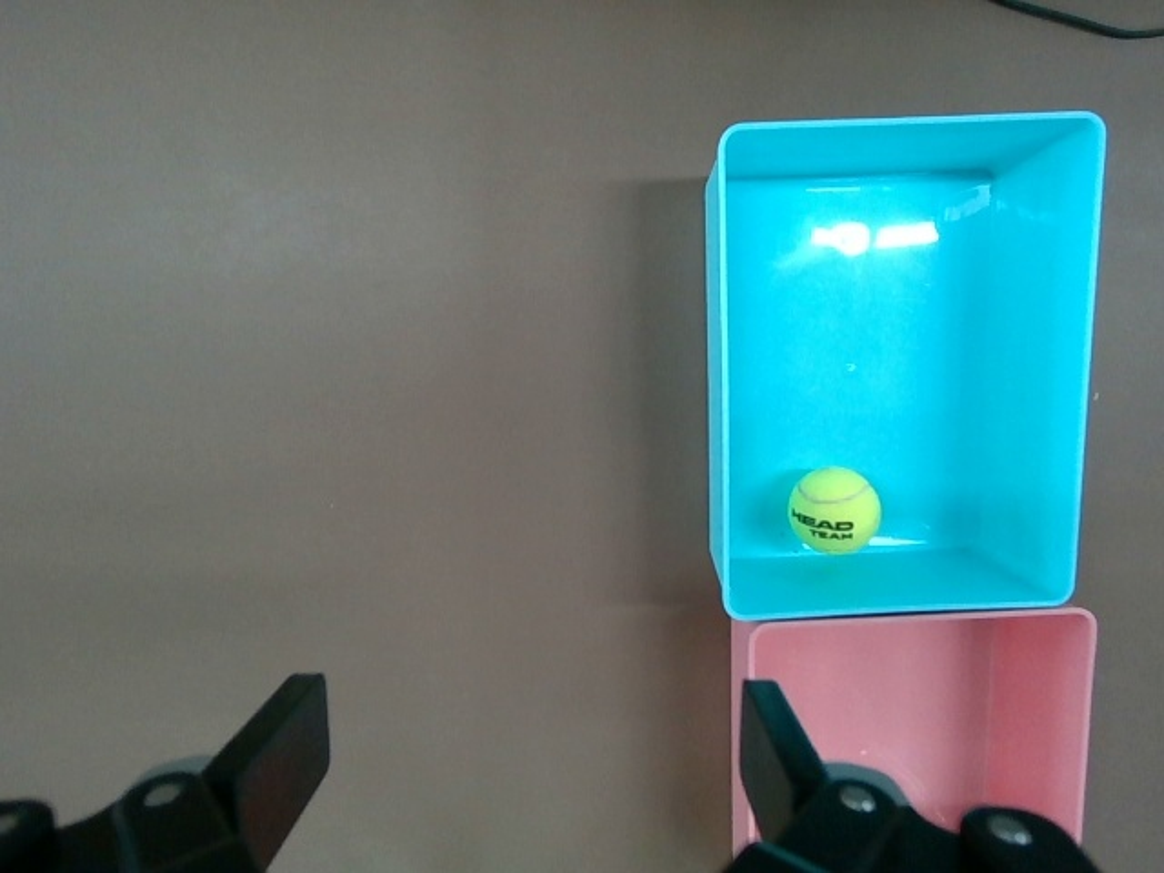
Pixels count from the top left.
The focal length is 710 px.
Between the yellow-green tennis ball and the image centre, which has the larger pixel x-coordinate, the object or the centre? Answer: the object
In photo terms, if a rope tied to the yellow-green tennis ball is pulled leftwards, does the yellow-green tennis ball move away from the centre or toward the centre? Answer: toward the centre
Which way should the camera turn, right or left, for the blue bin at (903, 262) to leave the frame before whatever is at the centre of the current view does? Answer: left
